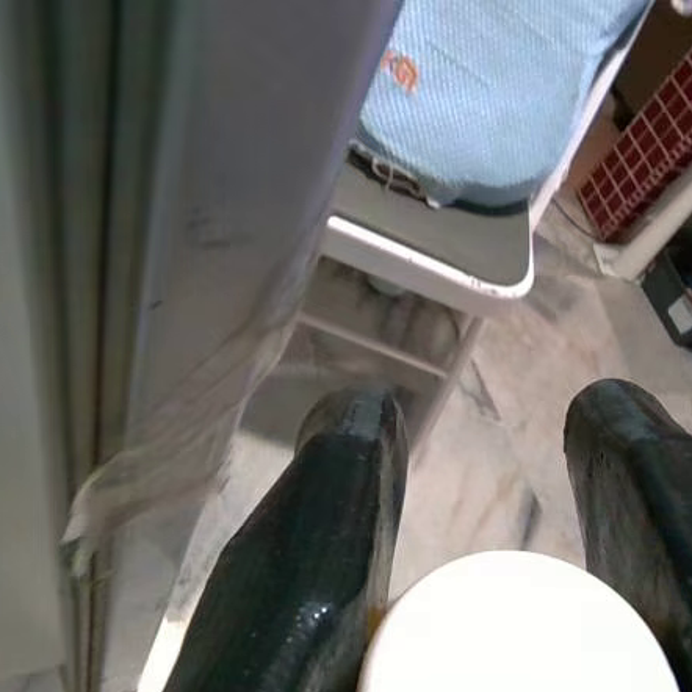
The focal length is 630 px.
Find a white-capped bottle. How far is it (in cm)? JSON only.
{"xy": [523, 659], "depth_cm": 5.8}
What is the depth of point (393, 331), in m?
1.097
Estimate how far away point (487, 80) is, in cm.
65.5
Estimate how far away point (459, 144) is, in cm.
66.1
